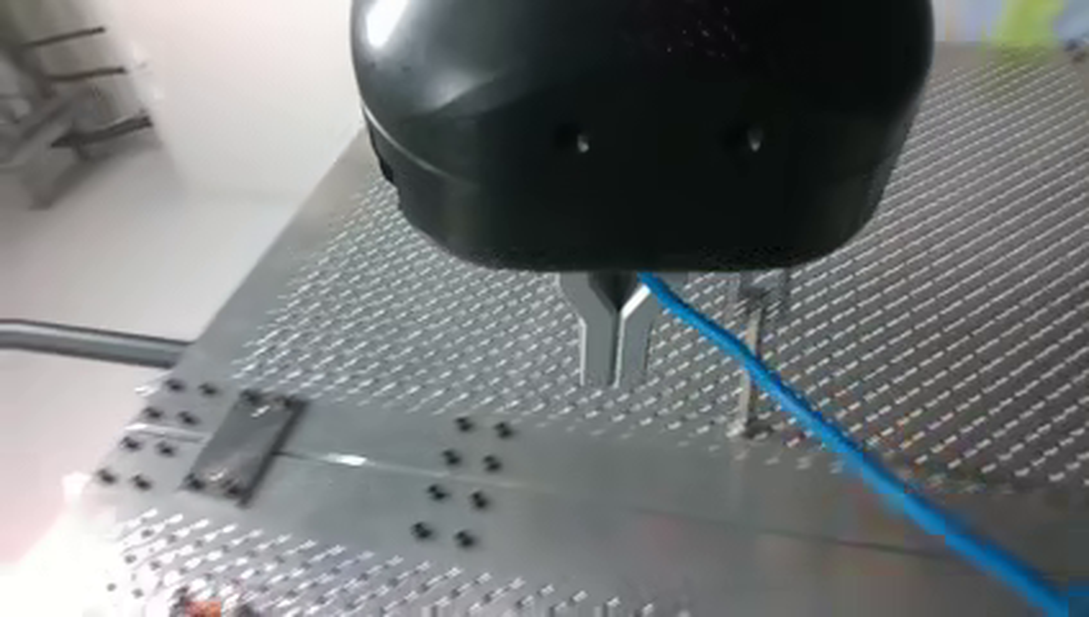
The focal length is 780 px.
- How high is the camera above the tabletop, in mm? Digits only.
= 434
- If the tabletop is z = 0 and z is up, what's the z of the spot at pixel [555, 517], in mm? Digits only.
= 0
